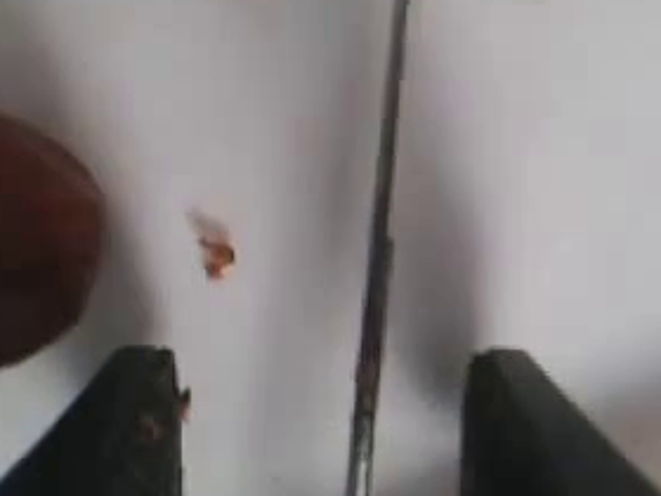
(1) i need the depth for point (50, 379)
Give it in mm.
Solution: 131 mm
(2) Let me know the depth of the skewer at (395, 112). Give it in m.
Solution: 0.121 m
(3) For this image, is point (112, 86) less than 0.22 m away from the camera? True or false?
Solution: true
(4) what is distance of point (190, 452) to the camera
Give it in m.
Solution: 0.134 m
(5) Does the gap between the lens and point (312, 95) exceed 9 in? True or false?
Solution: false
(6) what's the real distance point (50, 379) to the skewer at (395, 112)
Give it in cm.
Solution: 4.8 cm
